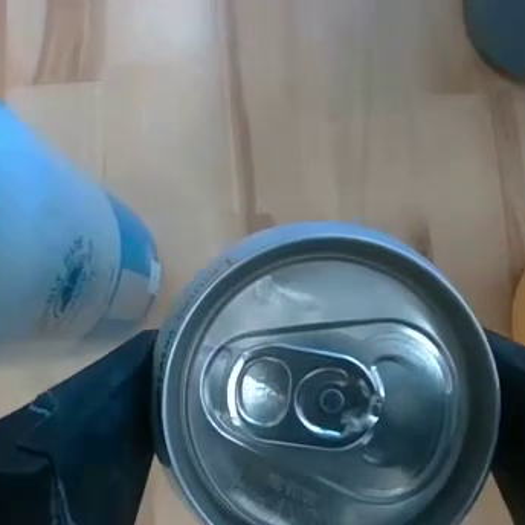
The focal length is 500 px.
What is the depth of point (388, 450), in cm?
8.1
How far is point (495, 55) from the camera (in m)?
0.206
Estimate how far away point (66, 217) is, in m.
0.109
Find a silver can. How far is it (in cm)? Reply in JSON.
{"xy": [328, 399], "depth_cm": 8.1}
